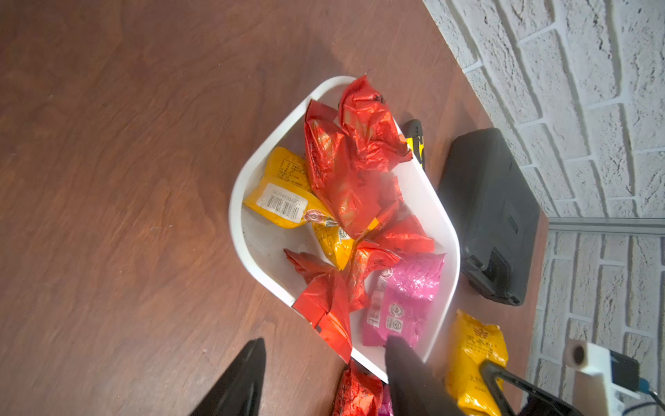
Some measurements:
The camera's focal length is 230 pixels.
(1) Could you check if the pink sachet at (406, 295) is to the left or right of the labelled yellow sachet at (280, 195) in this image?
Solution: right
(2) Would the gripper's fingertips be past the red sachet at (324, 306) after a 1.4 inches push forward?
Solution: no
(3) Is the red sachet at (324, 306) supposed to come closer to the camera or go farther from the camera to get to the pink sachet at (406, 295)?
Solution: farther
(4) Say the robot moves its gripper 8 inches forward in the direction it's pointing. Would the fingertips end up short of where they'd be level with the labelled yellow sachet at (280, 195)?
Solution: no
